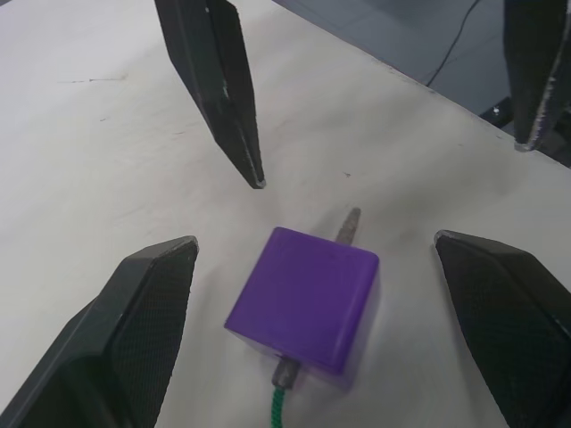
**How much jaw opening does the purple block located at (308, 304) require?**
The purple block located at (308, 304) is approximately 2.8 centimeters in width.

